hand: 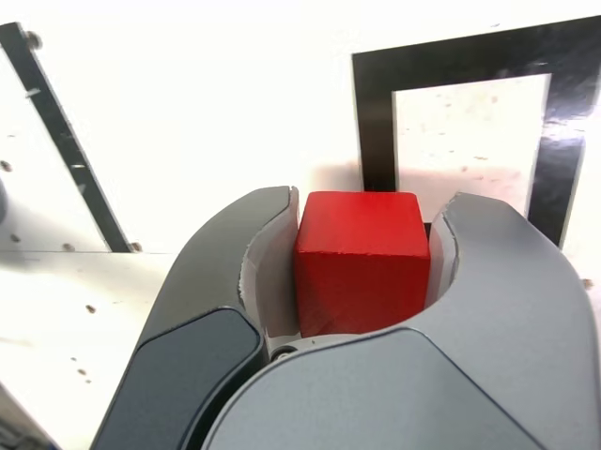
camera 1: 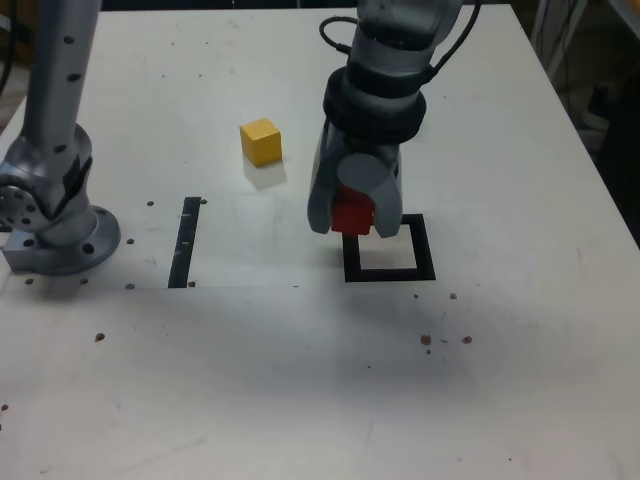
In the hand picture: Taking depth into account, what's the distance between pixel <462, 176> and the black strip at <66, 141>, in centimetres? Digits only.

23

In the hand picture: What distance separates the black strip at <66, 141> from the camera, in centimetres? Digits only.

23

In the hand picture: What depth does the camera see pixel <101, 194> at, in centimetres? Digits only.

24

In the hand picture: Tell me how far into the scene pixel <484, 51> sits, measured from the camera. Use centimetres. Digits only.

15

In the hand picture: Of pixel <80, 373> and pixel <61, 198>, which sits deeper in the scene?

pixel <80, 373>

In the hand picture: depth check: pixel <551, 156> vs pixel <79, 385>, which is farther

pixel <79, 385>

